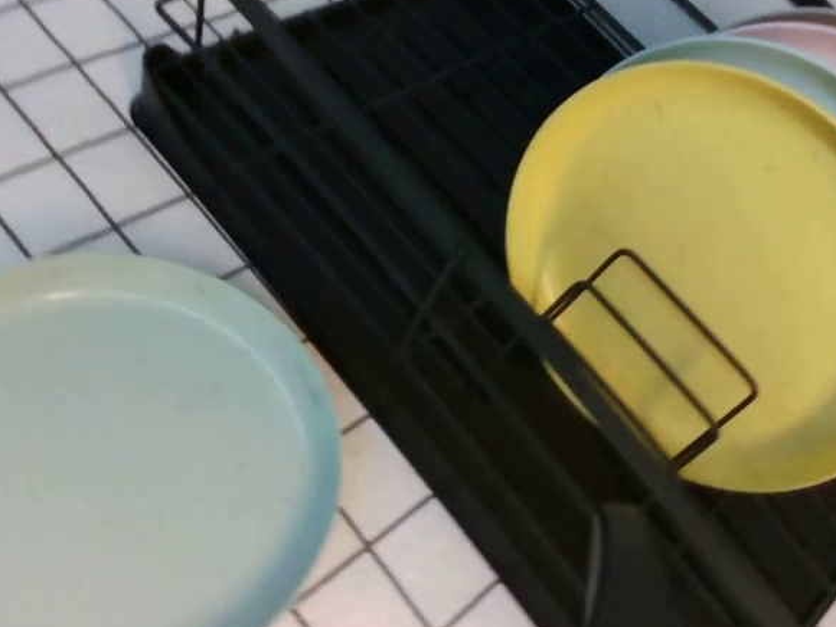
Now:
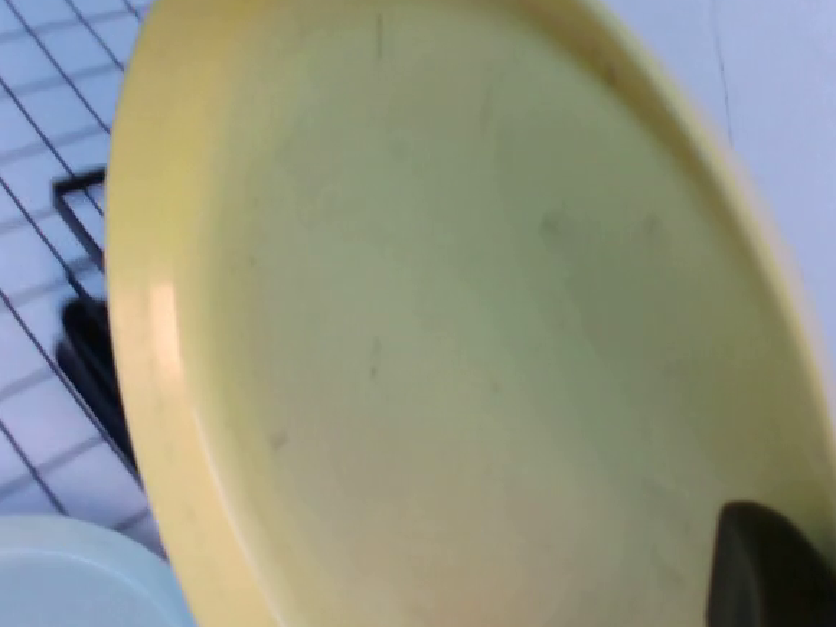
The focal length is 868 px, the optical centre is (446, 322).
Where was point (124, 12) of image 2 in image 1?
out of view
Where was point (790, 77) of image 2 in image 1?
out of view
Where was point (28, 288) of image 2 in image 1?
[90, 51]
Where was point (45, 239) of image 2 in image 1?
[102, 0]
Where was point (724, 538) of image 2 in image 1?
on the gripper
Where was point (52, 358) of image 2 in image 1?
[126, 123]
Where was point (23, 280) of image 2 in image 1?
[84, 42]
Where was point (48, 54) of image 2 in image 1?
out of view
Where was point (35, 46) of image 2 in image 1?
out of view
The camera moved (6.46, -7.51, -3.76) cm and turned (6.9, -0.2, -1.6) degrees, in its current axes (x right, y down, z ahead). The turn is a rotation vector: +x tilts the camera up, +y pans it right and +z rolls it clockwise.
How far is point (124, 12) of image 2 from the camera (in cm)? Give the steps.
Same point in image 1: out of view, so can't triangulate
Depth: about 67.6 cm
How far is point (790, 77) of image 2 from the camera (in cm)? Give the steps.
Same point in image 1: out of view, so can't triangulate
Depth: about 58.4 cm
